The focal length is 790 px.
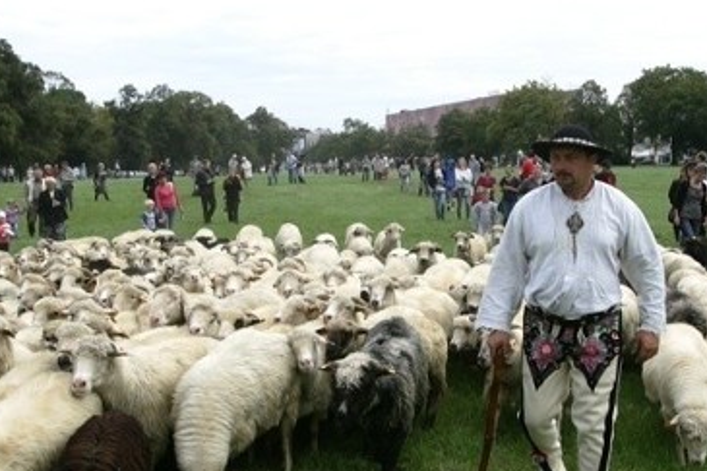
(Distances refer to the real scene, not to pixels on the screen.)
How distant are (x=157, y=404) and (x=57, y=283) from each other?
6764 mm

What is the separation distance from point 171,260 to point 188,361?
737 cm

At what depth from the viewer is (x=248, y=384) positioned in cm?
647

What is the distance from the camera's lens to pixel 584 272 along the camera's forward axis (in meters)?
5.25

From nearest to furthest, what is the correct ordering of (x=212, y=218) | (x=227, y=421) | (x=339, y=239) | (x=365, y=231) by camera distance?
(x=227, y=421)
(x=365, y=231)
(x=339, y=239)
(x=212, y=218)

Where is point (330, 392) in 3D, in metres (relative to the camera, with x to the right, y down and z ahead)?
(-0.22, 1.41, 7.15)

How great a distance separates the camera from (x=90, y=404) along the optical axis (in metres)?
6.08

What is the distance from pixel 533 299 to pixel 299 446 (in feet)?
9.91

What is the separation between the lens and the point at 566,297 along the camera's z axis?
526 cm

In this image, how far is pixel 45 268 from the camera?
14022 millimetres

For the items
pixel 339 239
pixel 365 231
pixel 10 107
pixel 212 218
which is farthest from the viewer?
pixel 10 107

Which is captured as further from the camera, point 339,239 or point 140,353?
point 339,239

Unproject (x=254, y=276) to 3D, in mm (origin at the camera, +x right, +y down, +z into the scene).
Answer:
(-1642, 669, 13026)

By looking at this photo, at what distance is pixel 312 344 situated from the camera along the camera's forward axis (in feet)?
23.0

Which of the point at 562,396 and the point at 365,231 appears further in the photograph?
the point at 365,231

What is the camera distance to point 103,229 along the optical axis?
2811 cm

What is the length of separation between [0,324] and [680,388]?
6231mm

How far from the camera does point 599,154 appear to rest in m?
5.26

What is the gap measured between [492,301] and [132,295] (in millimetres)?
6799

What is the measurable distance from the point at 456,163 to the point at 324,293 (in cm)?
2129

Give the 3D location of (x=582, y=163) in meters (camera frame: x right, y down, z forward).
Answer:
(1.47, -0.46, 5.17)

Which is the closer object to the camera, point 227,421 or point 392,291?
point 227,421

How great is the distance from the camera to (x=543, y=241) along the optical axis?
5.36m
